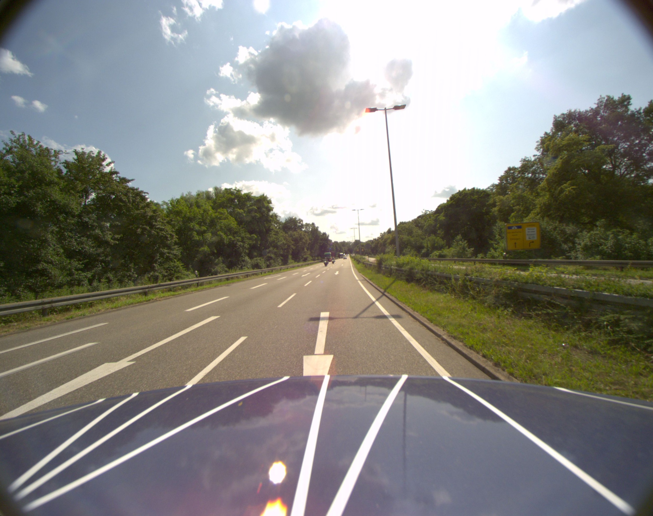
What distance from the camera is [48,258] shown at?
32.4 feet

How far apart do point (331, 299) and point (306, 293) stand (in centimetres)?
219

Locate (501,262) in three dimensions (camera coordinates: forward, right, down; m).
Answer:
(19.69, 14.91, 0.18)

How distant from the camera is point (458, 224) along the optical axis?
55766 mm

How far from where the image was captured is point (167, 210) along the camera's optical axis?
24535 mm

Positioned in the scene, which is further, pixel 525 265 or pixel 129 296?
pixel 525 265

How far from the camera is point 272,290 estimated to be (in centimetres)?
1338

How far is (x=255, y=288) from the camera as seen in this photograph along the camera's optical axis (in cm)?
1508

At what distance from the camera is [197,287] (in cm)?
1530

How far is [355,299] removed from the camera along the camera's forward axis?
360 inches

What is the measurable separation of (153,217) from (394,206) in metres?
15.8

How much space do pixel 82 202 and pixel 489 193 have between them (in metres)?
65.9

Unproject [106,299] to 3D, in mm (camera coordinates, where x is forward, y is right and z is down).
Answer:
(9247, -8908, 1575)

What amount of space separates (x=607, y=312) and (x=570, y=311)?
472 millimetres

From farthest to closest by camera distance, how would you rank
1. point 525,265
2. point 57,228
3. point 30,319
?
point 525,265
point 57,228
point 30,319

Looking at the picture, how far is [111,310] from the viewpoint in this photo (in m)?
9.11

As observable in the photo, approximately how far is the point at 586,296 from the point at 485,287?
209 cm

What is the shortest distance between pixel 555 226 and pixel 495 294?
823 inches

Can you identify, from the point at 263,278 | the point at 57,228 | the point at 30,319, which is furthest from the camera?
the point at 263,278

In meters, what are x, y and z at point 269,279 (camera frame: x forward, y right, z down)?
(21.44, -5.42, 1.80)

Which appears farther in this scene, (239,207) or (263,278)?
(239,207)

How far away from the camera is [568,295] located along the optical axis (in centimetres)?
385
